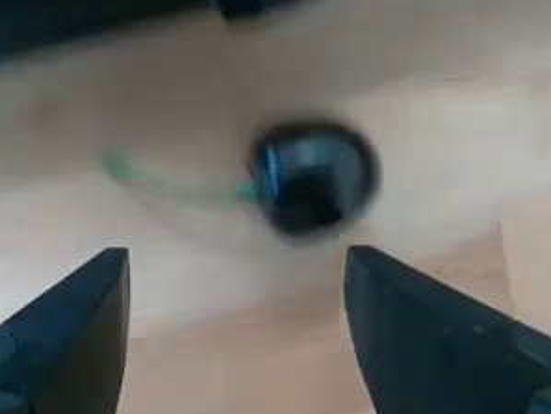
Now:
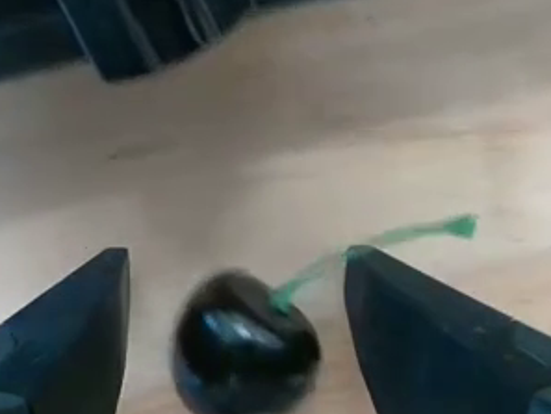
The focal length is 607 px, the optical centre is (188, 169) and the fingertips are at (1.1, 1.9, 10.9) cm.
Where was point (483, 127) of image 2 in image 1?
[526, 73]
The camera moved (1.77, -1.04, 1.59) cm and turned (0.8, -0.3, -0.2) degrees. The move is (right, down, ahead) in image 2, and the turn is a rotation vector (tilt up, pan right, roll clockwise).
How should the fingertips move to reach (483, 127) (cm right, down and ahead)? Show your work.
Match in image 1: (526, 73)
Lens distortion: small
Without the rotation = (526, 73) rotated by (-0.8, 0.3, 0.2) degrees = (530, 83)
Parallax in x = 530 - 483 = 47 px
Pixels from centre = 530 - 188 = 342 px
Depth = (focal length * move right - pixels from centre * move ahead) / parallax = (607 * 1.77 - 342 * 1.59) / 47 = (1074.39 - 543.78) / 47 = 530.61 / 47 = 11.3 cm
Right of the camera = (x - centre x) * depth / focal length = (483 - 188) * 11.3 / 607 = 5.5 cm
Down from the camera = (y - centre y) * depth / focal length = (127 - 169) * 11.3 / 607 = -0.8 cm
From the fingertips = (right, down, depth) - fingertips = (5.5, -0.8, 11.3) - (1.1, 1.9, 10.9) = (4.4, -2.7, 0.4) cm
Between the fingers? no
